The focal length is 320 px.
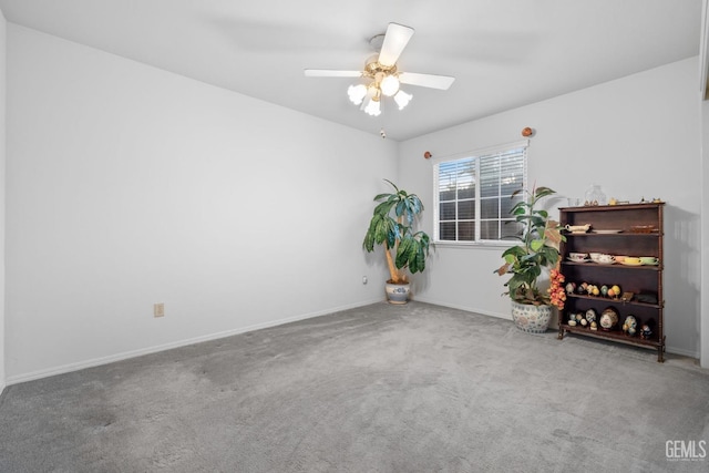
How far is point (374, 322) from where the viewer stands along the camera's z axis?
12.7 ft

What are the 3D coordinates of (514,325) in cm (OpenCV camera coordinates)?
(188, 104, 373)

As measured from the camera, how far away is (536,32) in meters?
2.39

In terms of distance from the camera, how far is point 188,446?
164cm

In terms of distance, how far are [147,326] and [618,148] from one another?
4.84 m

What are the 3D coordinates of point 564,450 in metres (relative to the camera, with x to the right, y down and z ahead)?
(1.06, 1.08, 1.60)

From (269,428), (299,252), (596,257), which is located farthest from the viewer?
(299,252)

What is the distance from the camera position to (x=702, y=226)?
255cm

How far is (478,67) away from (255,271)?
121 inches

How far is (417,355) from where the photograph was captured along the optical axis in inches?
113

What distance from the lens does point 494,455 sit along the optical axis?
157 cm

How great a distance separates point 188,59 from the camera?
2805mm

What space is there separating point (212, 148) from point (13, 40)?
1.50 meters

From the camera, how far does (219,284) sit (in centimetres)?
337

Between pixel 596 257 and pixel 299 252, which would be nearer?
pixel 596 257

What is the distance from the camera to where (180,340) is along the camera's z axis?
10.1 ft

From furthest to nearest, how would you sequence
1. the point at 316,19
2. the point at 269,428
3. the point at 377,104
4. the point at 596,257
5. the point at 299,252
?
the point at 299,252
the point at 596,257
the point at 377,104
the point at 316,19
the point at 269,428

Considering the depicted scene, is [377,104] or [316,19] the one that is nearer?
[316,19]

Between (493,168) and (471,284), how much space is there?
1576 millimetres

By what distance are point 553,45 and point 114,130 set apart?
371 centimetres

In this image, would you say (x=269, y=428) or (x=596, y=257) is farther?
(x=596, y=257)

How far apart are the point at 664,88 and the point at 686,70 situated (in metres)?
0.18

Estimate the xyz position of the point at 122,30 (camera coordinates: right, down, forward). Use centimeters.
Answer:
(-175, -155, 240)
